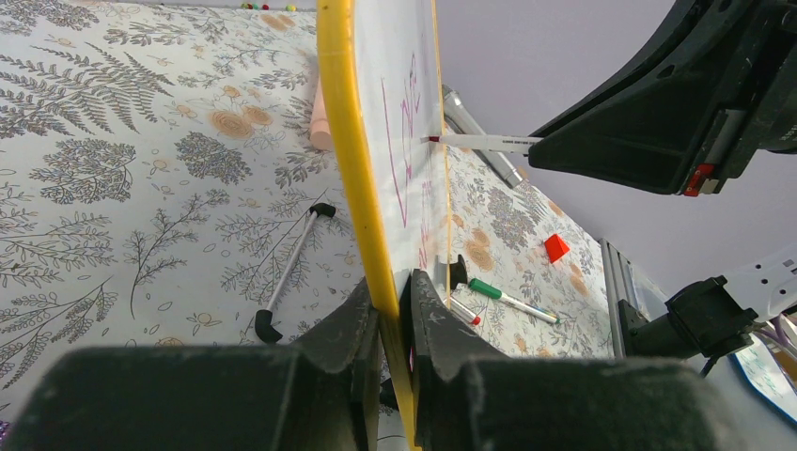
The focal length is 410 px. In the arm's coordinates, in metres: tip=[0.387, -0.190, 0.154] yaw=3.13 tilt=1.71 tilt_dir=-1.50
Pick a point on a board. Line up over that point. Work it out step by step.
Board: at (377, 35)
Where the gripper would land: (394, 280)
Offset right in the picture: about -0.047 m
Offset up in the picture: about 0.006 m
Picture right, in the arm's axes = (cos(yaw), sin(yaw)) = (cos(3.13), sin(3.13)) = (-1.000, 0.012)
Picture up, in the arm's axes = (-sin(yaw), cos(yaw)) = (-0.012, -1.000)
Move = offset right * picture right + offset up * picture up = -0.047 * (-1.000, 0.012) + 0.006 * (-0.012, -1.000) = (0.047, -0.007) m
New position = tip + move = (0.387, -0.190) + (0.047, -0.007) = (0.434, -0.197) m
Distance to move = sqrt(0.047^2 + (-0.007)^2) = 0.048 m
Lined up already (within 0.02 m)? 0.048 >= 0.02, so no
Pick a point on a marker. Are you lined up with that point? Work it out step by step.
Marker: at (479, 287)
Where the gripper would land: (394, 280)
Offset right in the picture: about 0.198 m
Offset up in the picture: about 0.196 m
Picture right, in the arm's axes = (cos(yaw), sin(yaw)) = (cos(3.13), sin(3.13)) = (-1.000, 0.012)
Picture up, in the arm's axes = (-sin(yaw), cos(yaw)) = (-0.012, -1.000)
Move = offset right * picture right + offset up * picture up = 0.198 * (-1.000, 0.012) + 0.196 * (-0.012, -1.000) = (-0.200, -0.194) m
New position = tip + move = (0.387, -0.190) + (-0.200, -0.194) = (0.187, -0.384) m
Distance to move = sqrt((-0.200)^2 + (-0.194)^2) = 0.279 m
Lined up (within 0.02 m)? 0.279 >= 0.02, so no
